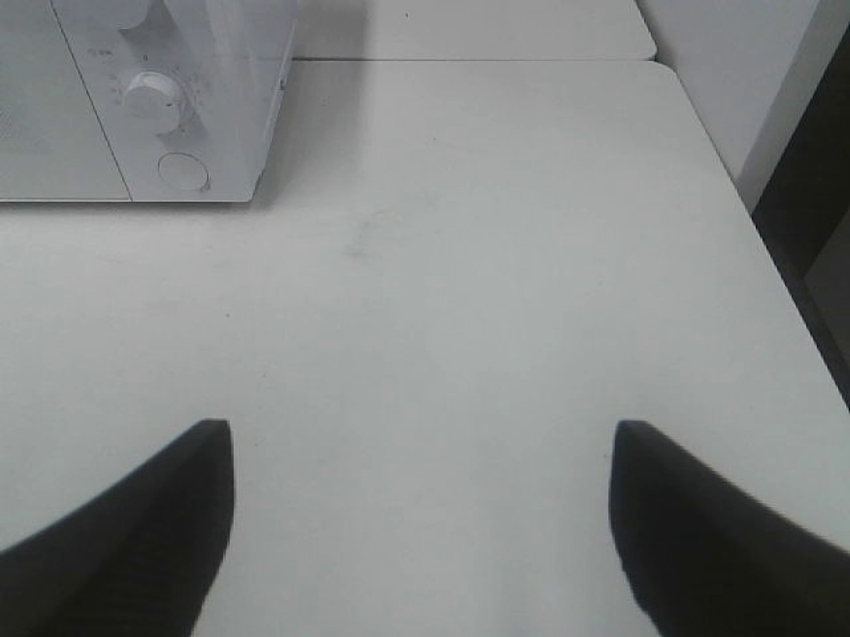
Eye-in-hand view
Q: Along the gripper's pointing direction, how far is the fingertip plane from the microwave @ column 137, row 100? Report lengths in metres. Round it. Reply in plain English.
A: Projected onto the approach axis, the distance from the fingertips to the microwave @ column 137, row 100 comes to 0.35 metres.
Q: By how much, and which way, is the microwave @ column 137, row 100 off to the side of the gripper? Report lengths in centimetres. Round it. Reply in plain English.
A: The horizontal offset in the image from the tool tip to the microwave @ column 137, row 100 is 18 centimetres to the left.
